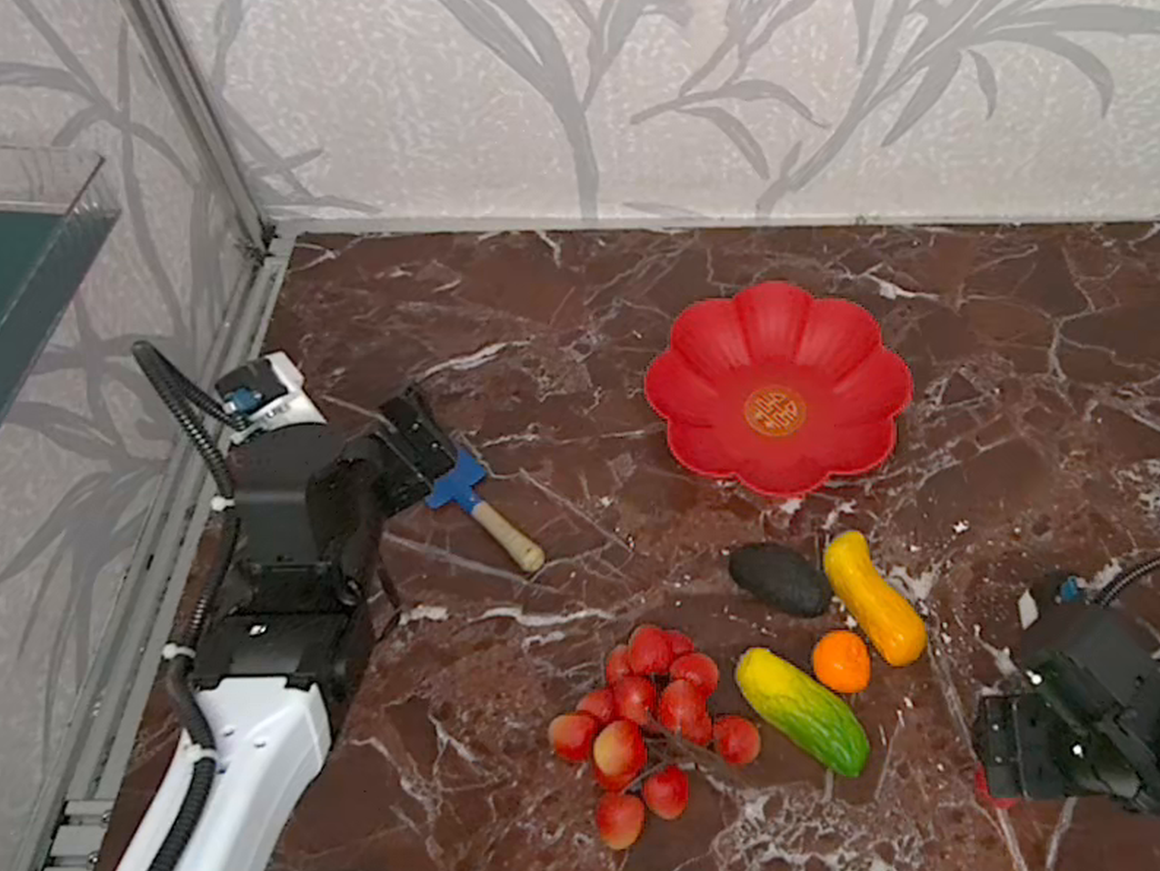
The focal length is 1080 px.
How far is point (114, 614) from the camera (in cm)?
99.2
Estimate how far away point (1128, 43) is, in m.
1.106
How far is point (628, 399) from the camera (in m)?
1.088
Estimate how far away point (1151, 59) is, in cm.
112.3
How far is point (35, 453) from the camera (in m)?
0.899
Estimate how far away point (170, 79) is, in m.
1.069
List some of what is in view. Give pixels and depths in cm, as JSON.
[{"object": "red fake grape bunch", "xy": [642, 735], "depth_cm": 81.5}, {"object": "dark fake avocado", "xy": [796, 585], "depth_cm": 91.1}, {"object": "small fake orange", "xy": [842, 658], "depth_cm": 87.5}, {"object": "yellow orange fake squash", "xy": [897, 627], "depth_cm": 90.0}, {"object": "green yellow fake mango", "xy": [808, 713], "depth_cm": 84.5}, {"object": "red flower-shaped fruit bowl", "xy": [777, 389], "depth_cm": 110.4}]
